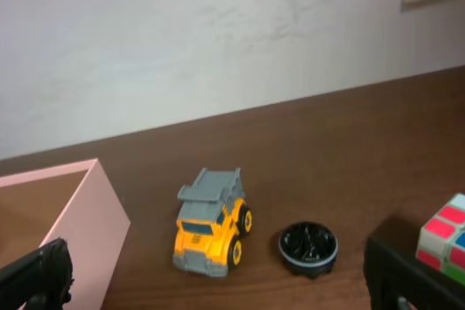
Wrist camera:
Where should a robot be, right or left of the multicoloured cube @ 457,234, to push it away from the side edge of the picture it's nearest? right
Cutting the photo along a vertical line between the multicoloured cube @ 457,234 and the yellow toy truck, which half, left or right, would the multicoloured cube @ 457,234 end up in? right
